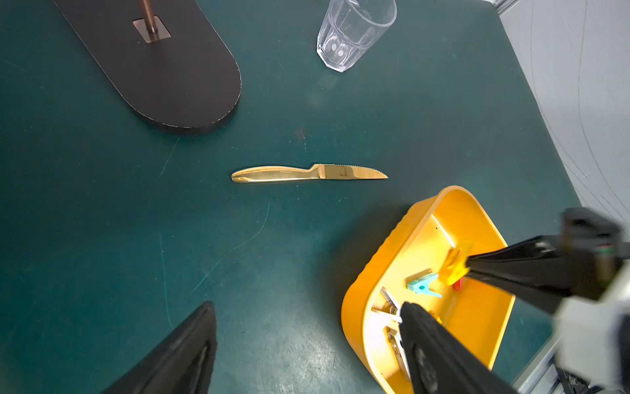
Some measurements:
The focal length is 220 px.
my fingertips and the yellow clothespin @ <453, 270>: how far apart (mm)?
301mm from the fingertips.

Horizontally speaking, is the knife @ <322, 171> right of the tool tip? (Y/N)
Y

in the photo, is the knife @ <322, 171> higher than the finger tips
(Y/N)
Y.

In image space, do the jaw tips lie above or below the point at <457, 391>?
In the 2D image, the jaw tips are above the point at <457, 391>.

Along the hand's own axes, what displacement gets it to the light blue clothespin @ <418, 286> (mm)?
Move the gripper 142mm to the right, 148mm down and 146mm forward.

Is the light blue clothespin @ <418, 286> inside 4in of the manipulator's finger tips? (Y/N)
N

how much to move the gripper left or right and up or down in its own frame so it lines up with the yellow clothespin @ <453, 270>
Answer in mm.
To line the gripper up with the yellow clothespin @ <453, 270> in its own frame, it should move 202mm to the right and 145mm down.

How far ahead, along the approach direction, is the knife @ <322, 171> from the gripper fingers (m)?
The knife @ <322, 171>: 0.206m.

